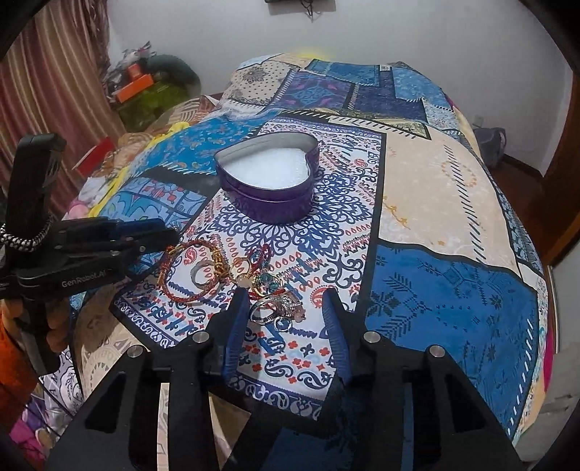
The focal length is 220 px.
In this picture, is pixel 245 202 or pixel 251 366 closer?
pixel 251 366

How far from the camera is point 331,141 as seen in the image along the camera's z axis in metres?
0.26

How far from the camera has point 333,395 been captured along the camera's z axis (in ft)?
0.26

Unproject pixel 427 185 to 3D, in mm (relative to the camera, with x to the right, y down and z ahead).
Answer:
(157, -58, 199)

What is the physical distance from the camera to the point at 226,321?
89 millimetres

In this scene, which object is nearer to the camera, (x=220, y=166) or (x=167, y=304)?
(x=167, y=304)

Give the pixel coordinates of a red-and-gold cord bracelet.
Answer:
[188,269]

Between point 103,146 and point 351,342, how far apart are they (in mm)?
1436

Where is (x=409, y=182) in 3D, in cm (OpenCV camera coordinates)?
(13.4, -6.0, 20.4)

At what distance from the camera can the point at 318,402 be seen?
7.8cm

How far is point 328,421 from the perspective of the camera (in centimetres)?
7.0

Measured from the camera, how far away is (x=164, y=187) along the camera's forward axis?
23.4cm

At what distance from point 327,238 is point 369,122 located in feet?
0.76

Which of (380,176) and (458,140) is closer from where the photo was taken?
(380,176)

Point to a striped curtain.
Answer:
[54,91]

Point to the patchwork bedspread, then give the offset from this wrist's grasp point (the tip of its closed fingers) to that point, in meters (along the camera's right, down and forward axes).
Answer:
[452, 202], offset (0.176, -0.075, 0.052)

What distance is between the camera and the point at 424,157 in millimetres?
232

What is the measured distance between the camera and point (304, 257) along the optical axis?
0.504 ft

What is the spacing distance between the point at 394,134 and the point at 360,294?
0.26 m

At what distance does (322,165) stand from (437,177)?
13.9 cm
